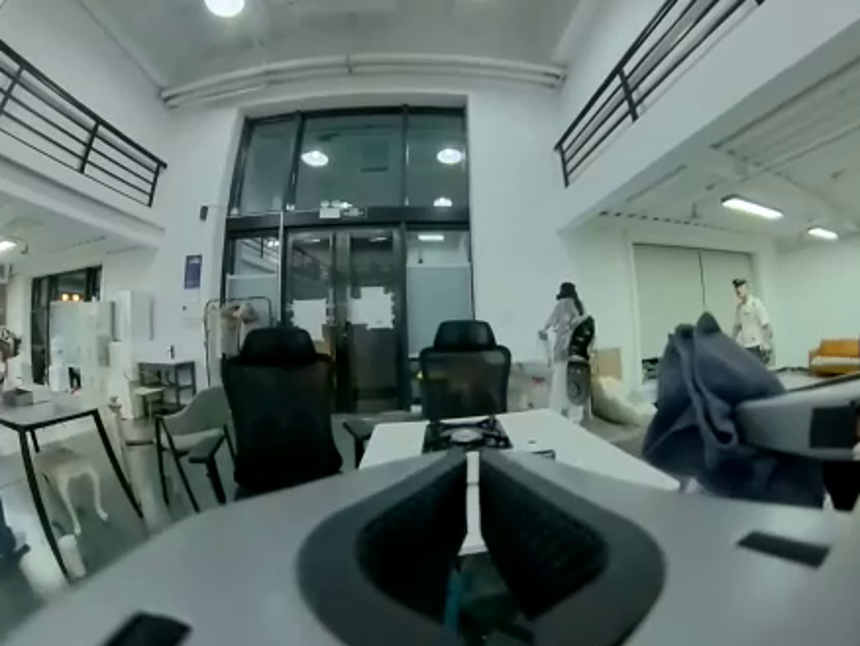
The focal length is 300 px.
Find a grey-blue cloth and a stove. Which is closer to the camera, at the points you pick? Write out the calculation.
Grey-blue cloth: at (709, 374), depth ≈ 15.4 cm
Stove: at (483, 432), depth ≈ 74.3 cm
Depths: 15.4 < 74.3
Answer: grey-blue cloth
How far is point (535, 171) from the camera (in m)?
3.889
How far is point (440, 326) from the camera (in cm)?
163.5
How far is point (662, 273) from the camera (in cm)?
416.2
